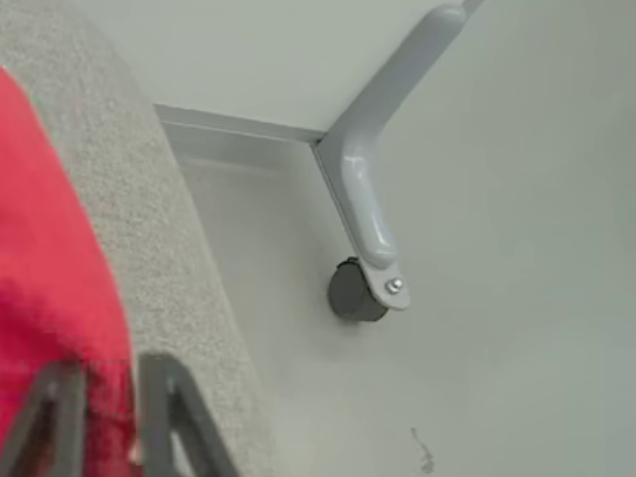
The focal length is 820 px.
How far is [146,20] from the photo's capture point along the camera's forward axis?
2.183 ft

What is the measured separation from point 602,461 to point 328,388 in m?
0.38

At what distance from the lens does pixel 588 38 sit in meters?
1.78

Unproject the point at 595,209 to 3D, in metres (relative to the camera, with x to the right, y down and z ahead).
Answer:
(0.404, -0.038, 1.410)

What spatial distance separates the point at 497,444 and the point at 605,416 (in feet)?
0.66

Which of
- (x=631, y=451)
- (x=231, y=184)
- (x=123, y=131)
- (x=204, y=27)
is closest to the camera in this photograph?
(x=123, y=131)

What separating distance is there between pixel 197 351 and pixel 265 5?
519mm

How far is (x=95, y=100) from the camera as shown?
276 millimetres

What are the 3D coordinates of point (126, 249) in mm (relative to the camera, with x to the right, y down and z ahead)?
(-55, 3, 238)

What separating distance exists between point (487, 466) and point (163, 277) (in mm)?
781

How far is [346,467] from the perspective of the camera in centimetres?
83.8

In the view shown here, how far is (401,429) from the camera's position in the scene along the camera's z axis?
911 millimetres

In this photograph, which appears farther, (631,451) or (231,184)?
(631,451)

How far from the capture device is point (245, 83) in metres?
0.77

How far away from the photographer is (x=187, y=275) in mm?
257

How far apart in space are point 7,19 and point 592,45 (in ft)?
5.39

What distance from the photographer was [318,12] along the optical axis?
73.1 centimetres

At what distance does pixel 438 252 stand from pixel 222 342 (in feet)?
2.94

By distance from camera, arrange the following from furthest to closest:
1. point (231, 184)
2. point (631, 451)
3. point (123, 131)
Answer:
point (631, 451)
point (231, 184)
point (123, 131)

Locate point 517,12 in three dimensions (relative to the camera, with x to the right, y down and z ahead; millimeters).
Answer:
(343, -402, 1676)

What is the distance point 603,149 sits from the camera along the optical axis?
1.54m

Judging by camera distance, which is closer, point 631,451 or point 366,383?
point 366,383

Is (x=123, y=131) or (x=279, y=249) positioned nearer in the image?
(x=123, y=131)
